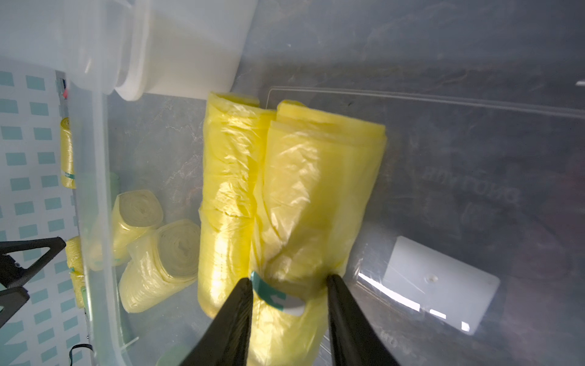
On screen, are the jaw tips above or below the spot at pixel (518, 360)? In the 2D image, the jaw tips are above the spot at pixel (518, 360).
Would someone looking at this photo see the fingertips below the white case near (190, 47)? Yes.
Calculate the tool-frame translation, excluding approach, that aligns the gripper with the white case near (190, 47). You'd move 5.9 cm to the left and 9.8 cm up.
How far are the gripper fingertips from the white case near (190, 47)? My estimate: 13.8 cm.
